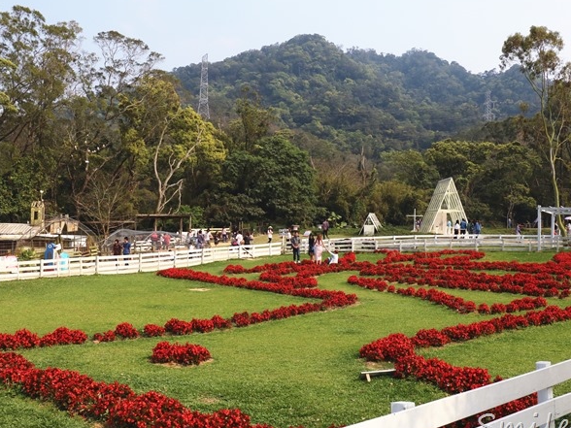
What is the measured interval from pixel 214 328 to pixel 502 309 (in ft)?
26.1

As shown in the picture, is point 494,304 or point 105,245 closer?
point 494,304

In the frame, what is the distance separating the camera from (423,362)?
9.86 meters

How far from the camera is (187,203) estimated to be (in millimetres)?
68220

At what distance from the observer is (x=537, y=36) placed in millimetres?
47621

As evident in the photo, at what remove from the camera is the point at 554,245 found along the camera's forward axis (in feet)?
122

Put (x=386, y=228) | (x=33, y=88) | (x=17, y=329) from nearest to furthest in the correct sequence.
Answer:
(x=17, y=329), (x=33, y=88), (x=386, y=228)

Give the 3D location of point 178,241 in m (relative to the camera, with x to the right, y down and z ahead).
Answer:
(-7.49, 1.90, 44.66)

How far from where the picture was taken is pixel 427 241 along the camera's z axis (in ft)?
131

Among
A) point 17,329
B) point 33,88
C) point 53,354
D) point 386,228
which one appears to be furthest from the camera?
point 386,228

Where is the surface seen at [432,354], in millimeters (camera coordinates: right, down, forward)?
(2735, 2617, 11786)

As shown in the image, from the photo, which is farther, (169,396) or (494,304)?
(494,304)

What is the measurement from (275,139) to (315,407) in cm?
6105

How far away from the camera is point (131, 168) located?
61397 mm

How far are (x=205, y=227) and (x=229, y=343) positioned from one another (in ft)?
166

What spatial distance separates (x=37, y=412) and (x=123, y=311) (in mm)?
10524

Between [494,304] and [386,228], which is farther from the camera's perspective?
[386,228]

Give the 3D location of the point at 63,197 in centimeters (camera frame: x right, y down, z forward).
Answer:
(-2064, -154, 5970)

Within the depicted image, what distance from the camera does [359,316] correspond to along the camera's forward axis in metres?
16.9

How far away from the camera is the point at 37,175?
51.9 meters

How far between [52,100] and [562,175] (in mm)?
53622

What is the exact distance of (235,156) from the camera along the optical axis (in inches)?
2615

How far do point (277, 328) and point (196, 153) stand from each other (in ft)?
163
